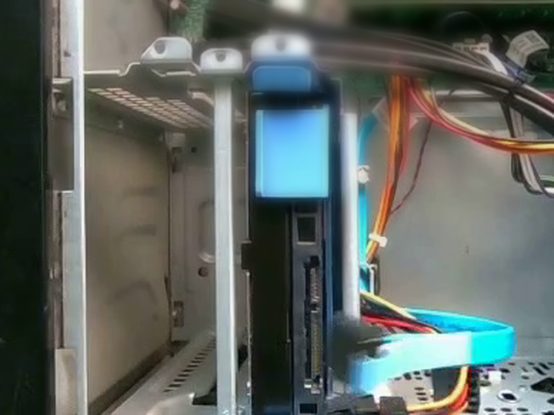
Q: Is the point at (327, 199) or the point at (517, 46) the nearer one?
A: It's the point at (327, 199).
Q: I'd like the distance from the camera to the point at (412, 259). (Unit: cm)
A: Estimated at 31.8 cm.
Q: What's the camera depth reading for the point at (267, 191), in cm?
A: About 16.8 cm from the camera.
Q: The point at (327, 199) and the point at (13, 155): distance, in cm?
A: It's about 8.8 cm.
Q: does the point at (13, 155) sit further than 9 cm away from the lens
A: Yes
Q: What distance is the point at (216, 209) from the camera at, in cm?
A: Close to 17.3 cm.
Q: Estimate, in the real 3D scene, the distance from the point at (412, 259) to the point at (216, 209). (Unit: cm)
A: Around 17.6 cm.
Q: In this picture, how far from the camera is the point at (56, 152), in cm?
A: About 16.5 cm.
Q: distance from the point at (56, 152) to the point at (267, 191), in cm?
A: Looks like 6.0 cm.
